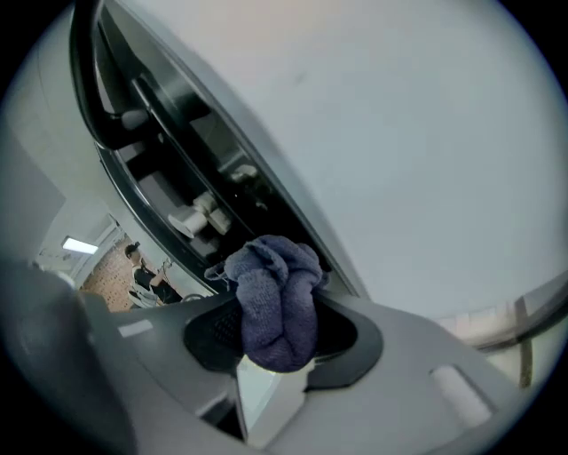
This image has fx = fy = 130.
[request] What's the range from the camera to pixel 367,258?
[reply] 101 millimeters.
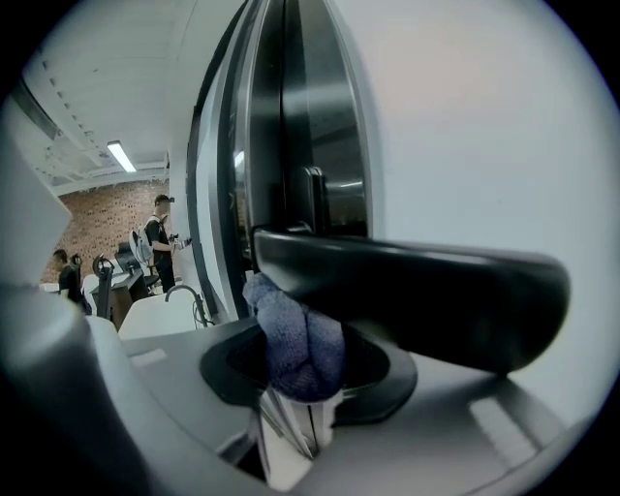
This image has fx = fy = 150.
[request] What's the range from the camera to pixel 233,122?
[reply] 121 millimeters.
